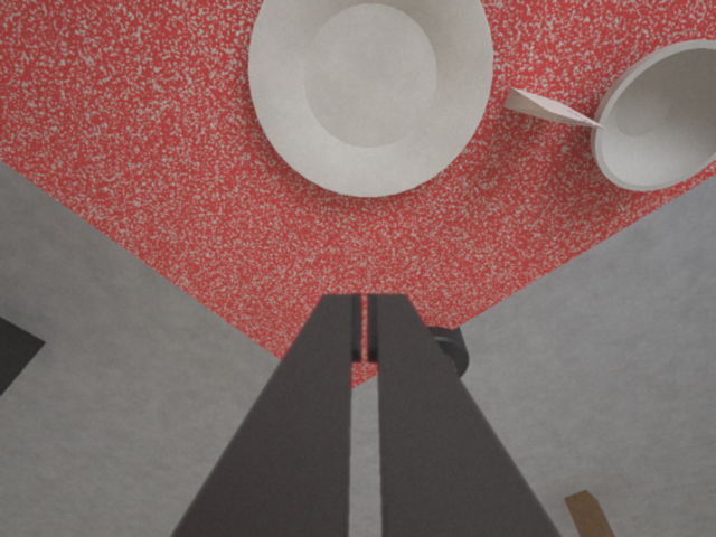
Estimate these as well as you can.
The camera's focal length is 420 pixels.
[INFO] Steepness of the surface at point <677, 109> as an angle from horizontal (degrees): 31°
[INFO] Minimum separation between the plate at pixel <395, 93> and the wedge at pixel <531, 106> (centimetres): 2.0 cm
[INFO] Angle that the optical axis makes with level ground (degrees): 56°
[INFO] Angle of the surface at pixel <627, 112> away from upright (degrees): 90°
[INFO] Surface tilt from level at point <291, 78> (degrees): 24°
